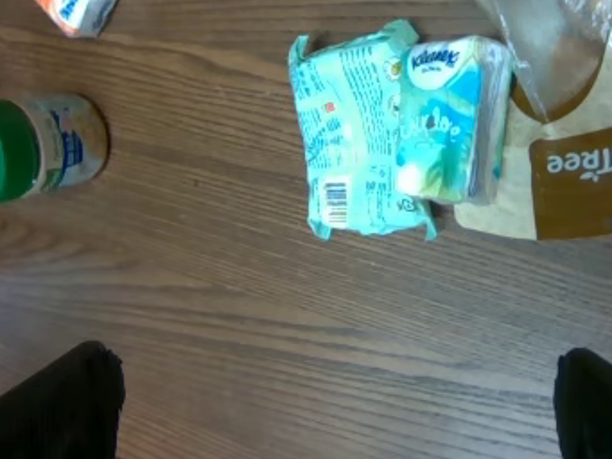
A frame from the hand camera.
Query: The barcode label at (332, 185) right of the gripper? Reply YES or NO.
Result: NO.
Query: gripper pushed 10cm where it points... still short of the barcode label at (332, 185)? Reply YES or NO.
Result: YES.
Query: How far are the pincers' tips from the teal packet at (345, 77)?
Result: Roughly 8.8in.
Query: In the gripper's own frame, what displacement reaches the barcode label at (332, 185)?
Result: Left by 0.4in, down by 3.1in, forward by 8.9in.
